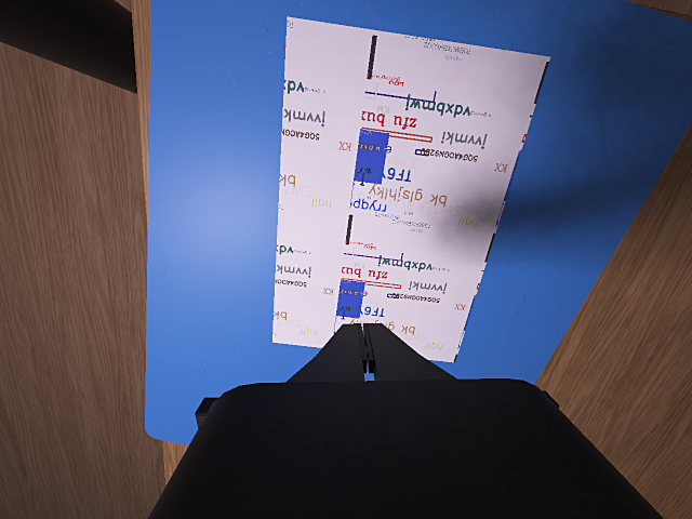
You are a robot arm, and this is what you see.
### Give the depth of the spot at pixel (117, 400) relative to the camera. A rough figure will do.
about 139 cm

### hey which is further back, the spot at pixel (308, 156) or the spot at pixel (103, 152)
the spot at pixel (103, 152)

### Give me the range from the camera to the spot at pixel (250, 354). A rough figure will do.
about 30 cm

